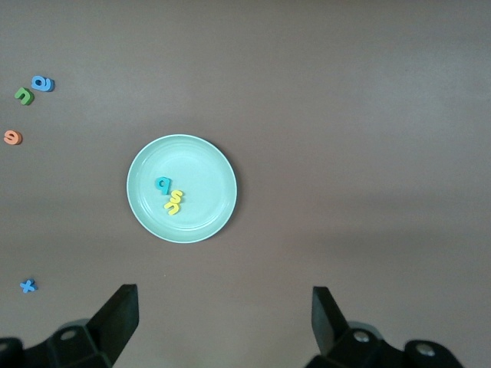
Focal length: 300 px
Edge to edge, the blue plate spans 19.8 centimetres.
